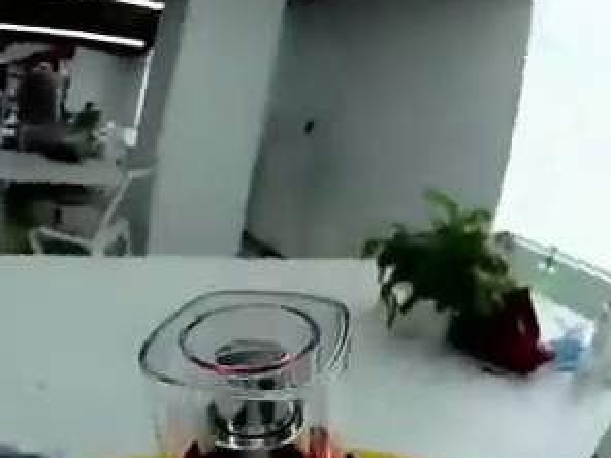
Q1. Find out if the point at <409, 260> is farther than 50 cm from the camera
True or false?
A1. True.

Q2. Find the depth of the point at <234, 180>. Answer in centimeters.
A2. Somewhere near 312.3 cm.

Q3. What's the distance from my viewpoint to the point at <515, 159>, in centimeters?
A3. It's roughly 235.2 cm from the lens.

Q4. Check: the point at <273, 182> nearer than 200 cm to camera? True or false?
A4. False.

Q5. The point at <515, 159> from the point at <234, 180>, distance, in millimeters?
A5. Around 1917 mm, point to point.

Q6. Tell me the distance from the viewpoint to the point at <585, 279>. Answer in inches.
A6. The camera is 78.1 in from the point at <585, 279>.

